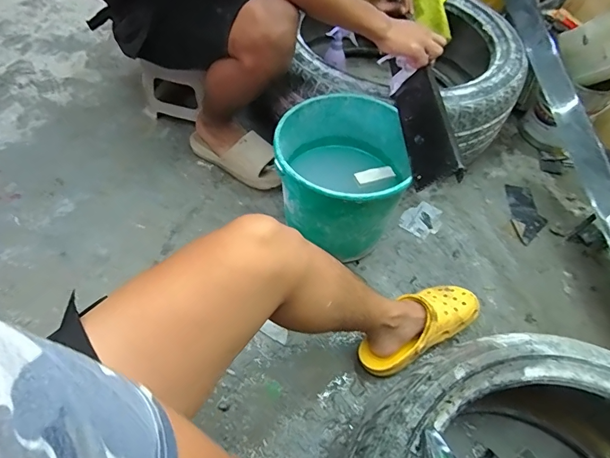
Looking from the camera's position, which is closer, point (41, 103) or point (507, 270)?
point (507, 270)

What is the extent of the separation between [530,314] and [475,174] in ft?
1.31

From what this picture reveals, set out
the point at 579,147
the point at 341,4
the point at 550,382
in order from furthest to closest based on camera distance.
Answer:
the point at 579,147
the point at 341,4
the point at 550,382

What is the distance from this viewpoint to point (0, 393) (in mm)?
132

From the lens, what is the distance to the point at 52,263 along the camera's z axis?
2.754 feet

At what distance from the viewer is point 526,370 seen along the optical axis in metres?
0.56

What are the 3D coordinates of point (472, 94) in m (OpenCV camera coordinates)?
(0.367, -0.294, 0.880)

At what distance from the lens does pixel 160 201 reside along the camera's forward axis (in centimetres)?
94.3

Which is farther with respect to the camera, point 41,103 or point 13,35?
point 13,35

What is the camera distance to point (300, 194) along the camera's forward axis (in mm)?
723

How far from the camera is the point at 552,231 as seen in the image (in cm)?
98.7

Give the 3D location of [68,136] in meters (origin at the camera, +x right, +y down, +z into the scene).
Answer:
(-0.613, -0.240, 1.039)

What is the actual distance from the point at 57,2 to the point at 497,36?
144.2cm

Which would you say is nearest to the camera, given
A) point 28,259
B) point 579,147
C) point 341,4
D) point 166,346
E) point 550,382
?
point 166,346

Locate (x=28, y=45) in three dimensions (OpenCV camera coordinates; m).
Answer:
(-0.864, -0.572, 1.256)

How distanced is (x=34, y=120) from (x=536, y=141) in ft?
4.60

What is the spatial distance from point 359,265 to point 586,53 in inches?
29.72

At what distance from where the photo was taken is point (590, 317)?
850 mm

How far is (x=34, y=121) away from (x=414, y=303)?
1071mm

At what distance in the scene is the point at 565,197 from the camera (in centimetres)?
105.0

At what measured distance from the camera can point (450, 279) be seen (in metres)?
0.88

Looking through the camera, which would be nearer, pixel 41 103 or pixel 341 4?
pixel 341 4

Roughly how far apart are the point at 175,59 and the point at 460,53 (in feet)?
2.92
